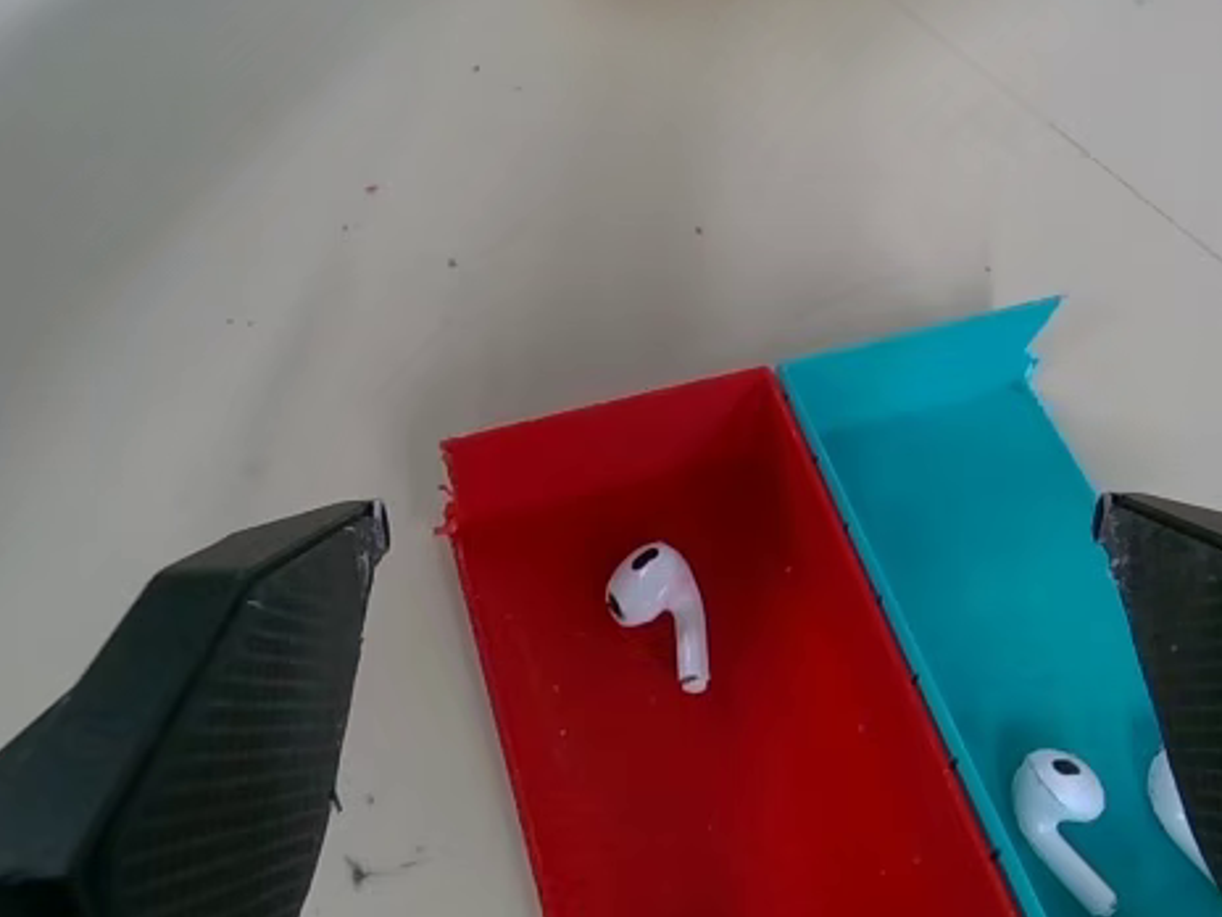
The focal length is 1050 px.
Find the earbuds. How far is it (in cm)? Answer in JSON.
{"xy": [659, 604], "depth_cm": 21.8}
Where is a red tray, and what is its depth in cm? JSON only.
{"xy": [712, 820], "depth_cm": 20.4}
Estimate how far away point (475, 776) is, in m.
0.21
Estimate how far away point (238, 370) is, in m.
0.27
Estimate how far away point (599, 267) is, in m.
0.29
